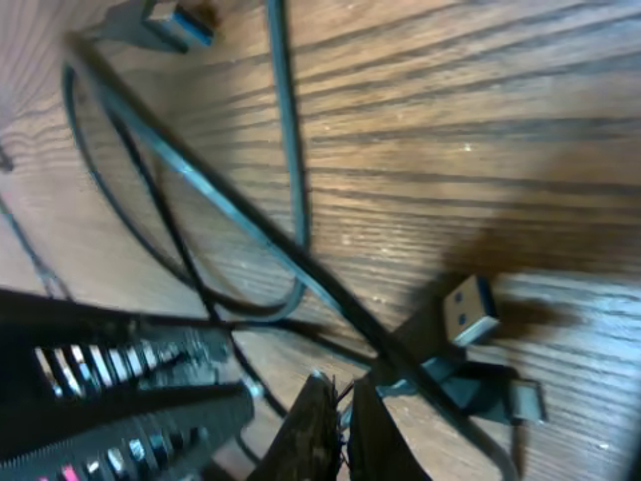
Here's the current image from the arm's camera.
The photo places the plug at <468, 310> at a depth of 0.091 meters.
Of the spot at pixel <210, 386> and the spot at pixel <506, 357>, the one in front from the camera's view is the spot at pixel <506, 357>.
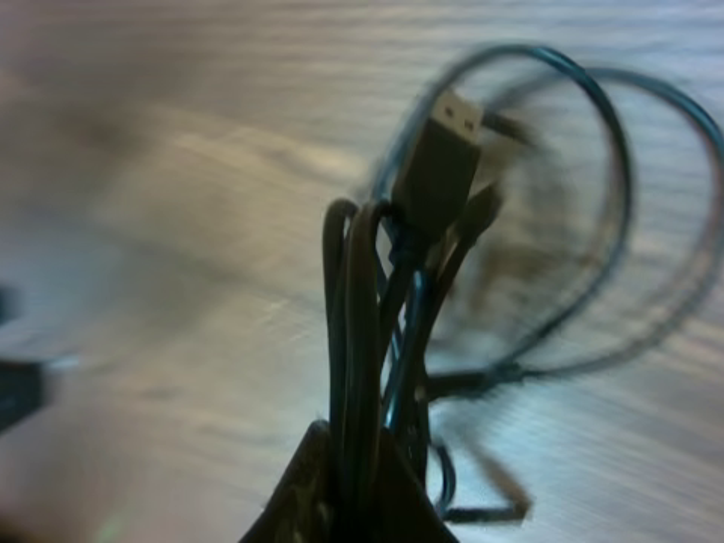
The photo places the spot at pixel <85, 65> at a depth of 0.260 meters.
Of the spot at pixel <448, 317> and the spot at pixel <181, 456>, the one in front from the camera's view is the spot at pixel <448, 317>.
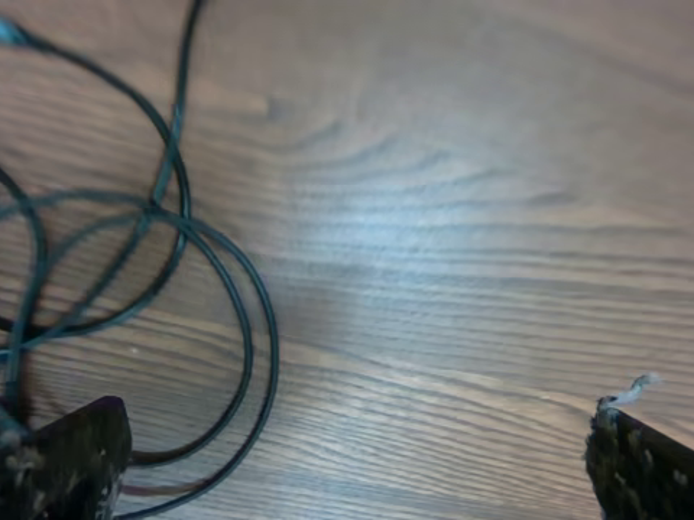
The photo places the spot at pixel <391, 288> at a depth of 0.261 meters.
Of the spot at pixel <80, 435> and the spot at pixel <132, 81>, the one in front from the camera's view is the spot at pixel <80, 435>.
